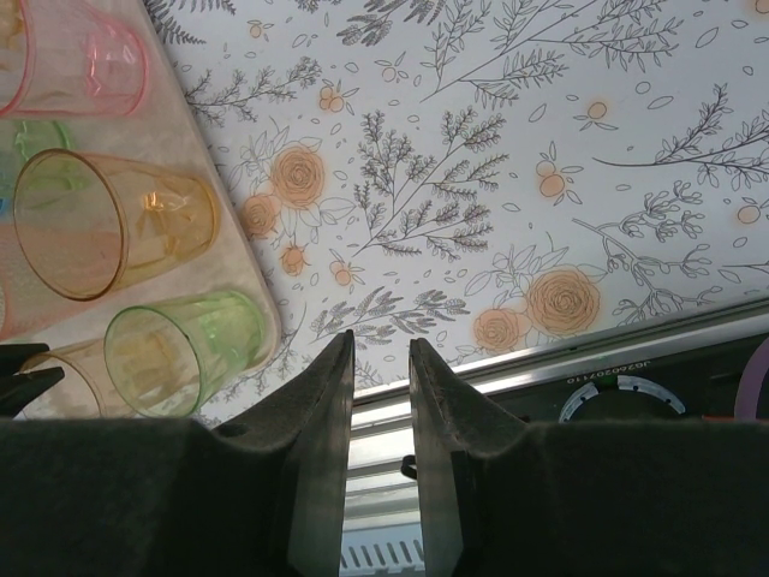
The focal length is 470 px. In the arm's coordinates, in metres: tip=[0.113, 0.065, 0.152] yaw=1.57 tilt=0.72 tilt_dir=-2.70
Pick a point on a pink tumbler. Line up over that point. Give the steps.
Pink tumbler: pixel (73, 60)
Going straight down, the gripper lands at: (471, 266)
Offset right in the image ≈ -0.213 m
Offset up in the image ≈ 0.115 m
Image right, in the arm's axes = (cos(yaw), sin(yaw)) = (cos(1.57), sin(1.57)) = (0.001, 1.000)
Image up, in the arm's axes = (-sin(yaw), cos(yaw)) = (-1.000, 0.001)
Move = offset right × image right + offset up × image up = -0.213 × (0.001, 1.000) + 0.115 × (-1.000, 0.001) = (-0.115, -0.213) m
Target = tip + move = (0.113, 0.065) + (-0.115, -0.213) = (-0.002, -0.148) m
Length of the move = √((-0.115)² + (-0.213)²) = 0.242 m
Lined up to begin with (within 0.02 m)? 0.242 ≥ 0.02, so no
